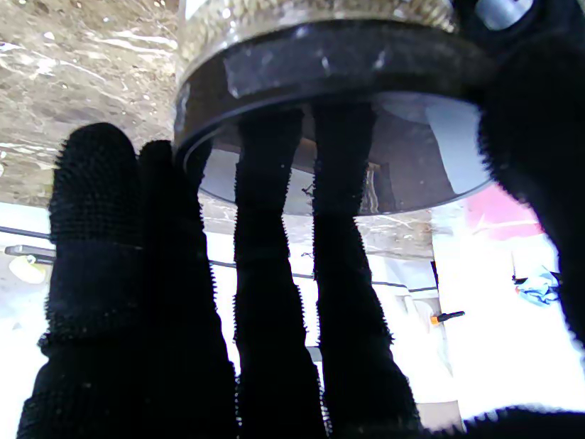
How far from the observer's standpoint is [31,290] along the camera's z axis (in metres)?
0.55

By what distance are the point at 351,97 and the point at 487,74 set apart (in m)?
0.03

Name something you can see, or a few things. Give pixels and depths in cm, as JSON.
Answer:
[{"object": "black lid", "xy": [336, 62], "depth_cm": 7.5}]

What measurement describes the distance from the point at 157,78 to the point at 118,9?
0.06 metres

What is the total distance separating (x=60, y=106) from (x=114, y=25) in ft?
0.33

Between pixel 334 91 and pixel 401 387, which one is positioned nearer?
pixel 334 91

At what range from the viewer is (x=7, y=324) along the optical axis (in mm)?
523

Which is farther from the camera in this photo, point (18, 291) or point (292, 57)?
point (18, 291)

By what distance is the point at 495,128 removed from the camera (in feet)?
0.23

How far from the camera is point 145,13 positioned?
0.18m

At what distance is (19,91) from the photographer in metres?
0.24

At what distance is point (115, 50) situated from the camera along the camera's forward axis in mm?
207

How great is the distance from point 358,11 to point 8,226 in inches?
24.61

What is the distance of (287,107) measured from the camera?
0.256ft

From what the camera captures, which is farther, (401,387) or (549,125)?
(401,387)

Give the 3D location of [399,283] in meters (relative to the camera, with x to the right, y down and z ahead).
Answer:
(0.310, 0.186, 1.132)

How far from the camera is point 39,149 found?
0.32 metres

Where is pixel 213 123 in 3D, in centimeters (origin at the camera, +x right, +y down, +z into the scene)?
(-1.7, -2.1, 8.5)
